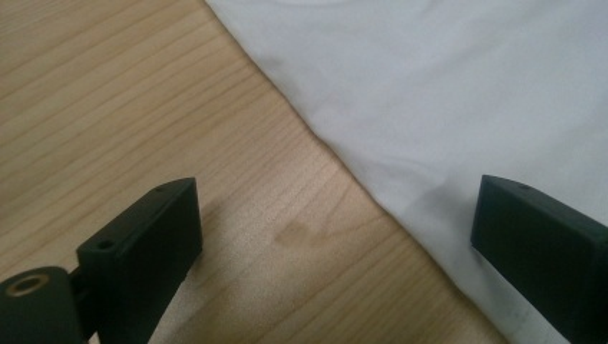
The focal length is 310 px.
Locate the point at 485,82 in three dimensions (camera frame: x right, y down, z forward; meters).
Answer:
(0.072, -0.036, 0.124)

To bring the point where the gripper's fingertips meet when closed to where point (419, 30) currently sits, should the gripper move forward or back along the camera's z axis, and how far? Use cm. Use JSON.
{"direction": "forward", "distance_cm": 1.8}

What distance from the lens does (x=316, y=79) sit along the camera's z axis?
12.3 cm

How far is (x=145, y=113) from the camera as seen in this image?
119 millimetres

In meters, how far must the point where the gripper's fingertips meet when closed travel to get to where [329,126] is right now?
0.02

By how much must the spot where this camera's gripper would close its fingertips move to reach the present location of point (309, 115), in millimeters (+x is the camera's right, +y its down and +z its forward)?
(-8, -29, 4)

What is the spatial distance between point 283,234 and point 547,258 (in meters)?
0.07

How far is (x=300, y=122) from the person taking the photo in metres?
0.12

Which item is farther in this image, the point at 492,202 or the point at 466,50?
the point at 466,50

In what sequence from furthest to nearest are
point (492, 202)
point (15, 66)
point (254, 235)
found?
1. point (15, 66)
2. point (254, 235)
3. point (492, 202)

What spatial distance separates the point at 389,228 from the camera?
0.10 m

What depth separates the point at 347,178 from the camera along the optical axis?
0.11 meters

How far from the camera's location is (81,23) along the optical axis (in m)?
0.14

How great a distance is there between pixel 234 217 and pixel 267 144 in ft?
0.10

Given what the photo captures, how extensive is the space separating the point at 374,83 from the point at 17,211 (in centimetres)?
13.5

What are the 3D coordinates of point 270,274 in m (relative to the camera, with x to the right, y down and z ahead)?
(-0.011, 0.032, 0.099)

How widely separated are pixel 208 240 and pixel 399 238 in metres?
0.06

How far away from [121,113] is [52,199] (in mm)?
38

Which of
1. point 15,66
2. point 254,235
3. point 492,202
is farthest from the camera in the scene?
point 15,66

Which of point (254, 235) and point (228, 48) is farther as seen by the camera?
point (228, 48)

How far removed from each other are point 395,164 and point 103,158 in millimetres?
105

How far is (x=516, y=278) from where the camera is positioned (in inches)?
2.97

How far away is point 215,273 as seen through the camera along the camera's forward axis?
0.10m

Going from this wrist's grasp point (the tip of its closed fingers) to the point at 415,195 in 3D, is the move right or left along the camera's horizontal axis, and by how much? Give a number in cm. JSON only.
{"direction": "right", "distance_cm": 2.8}

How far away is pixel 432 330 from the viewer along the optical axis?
0.307 feet

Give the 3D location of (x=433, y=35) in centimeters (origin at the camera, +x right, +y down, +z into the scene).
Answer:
(5.5, -5.8, 13.1)
